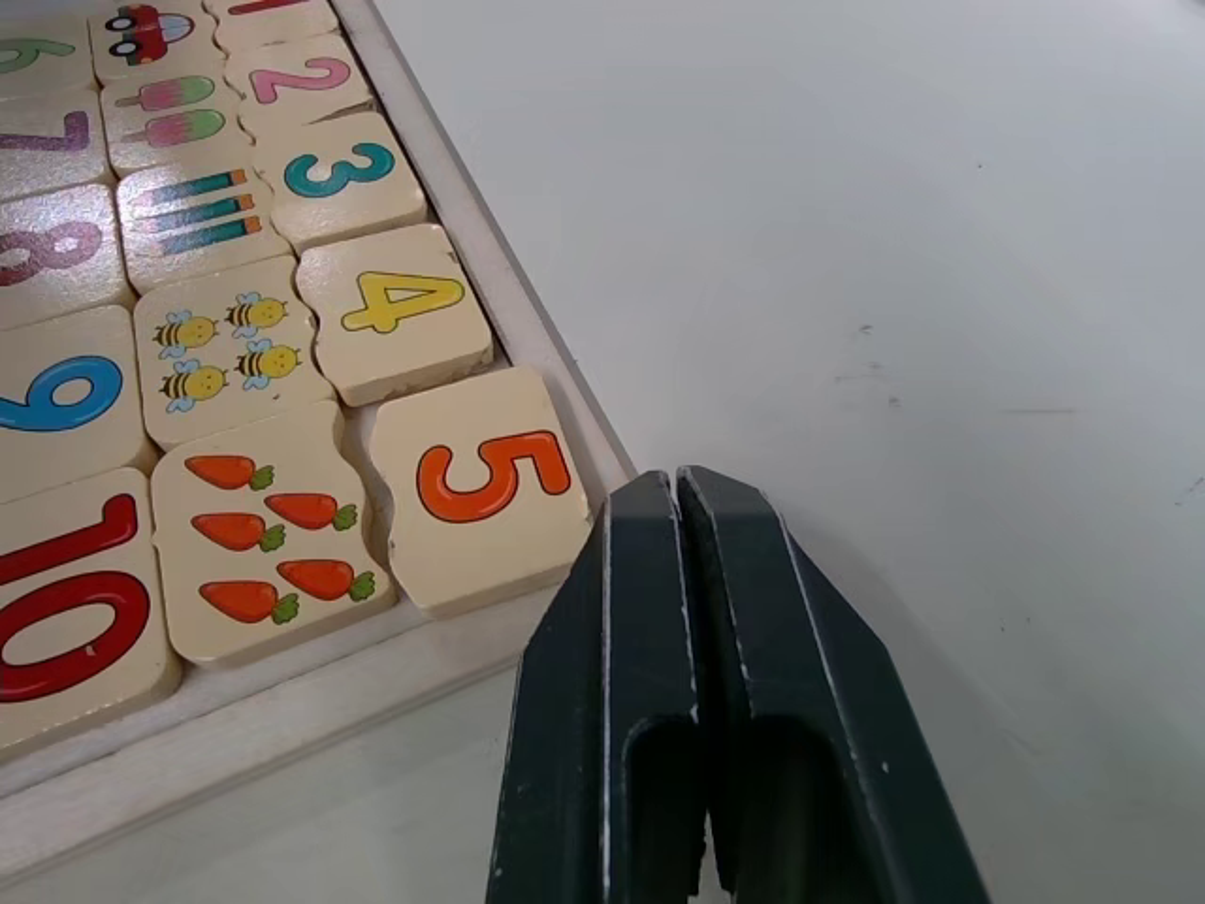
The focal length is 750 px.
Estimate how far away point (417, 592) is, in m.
0.10
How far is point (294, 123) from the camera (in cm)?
15.7
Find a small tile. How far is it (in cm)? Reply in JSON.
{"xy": [475, 462], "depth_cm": 11.1}
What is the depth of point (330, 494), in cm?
10.7
